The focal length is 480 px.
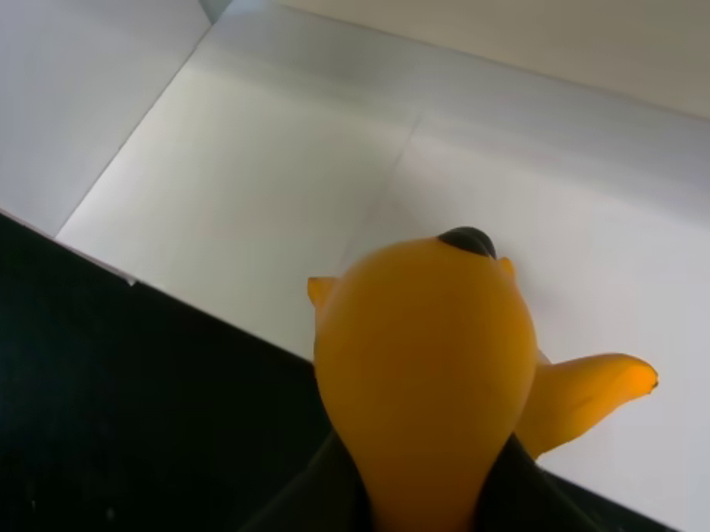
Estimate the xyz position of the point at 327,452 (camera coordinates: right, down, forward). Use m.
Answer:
(-0.004, 0.028, 0.073)

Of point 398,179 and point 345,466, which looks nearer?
point 345,466

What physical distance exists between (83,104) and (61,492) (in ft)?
0.791

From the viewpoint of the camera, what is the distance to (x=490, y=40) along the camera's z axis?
0.909ft

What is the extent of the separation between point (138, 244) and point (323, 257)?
11.0 centimetres

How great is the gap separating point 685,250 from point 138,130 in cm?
32.8

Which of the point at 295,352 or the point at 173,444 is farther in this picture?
the point at 173,444

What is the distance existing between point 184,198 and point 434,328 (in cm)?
24.6

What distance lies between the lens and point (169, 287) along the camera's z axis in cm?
26.8

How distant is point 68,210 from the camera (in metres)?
0.297

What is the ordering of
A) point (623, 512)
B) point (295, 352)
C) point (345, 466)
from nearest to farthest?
point (345, 466), point (623, 512), point (295, 352)

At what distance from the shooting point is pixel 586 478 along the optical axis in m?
0.192

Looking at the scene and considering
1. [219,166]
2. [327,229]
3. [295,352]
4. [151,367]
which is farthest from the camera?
[151,367]

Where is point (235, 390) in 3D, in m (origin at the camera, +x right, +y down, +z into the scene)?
(-0.077, 0.082, 0.321)

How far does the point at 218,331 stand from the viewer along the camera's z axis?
1.114ft

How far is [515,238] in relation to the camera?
0.240 m

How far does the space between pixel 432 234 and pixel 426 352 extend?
17.8cm

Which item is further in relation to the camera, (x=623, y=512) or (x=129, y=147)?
(x=129, y=147)

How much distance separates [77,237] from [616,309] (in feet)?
0.978

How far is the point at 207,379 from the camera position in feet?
1.077

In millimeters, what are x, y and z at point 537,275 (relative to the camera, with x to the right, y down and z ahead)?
(91, 5, 230)

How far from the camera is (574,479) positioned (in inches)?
7.58

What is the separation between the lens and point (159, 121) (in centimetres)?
32.2
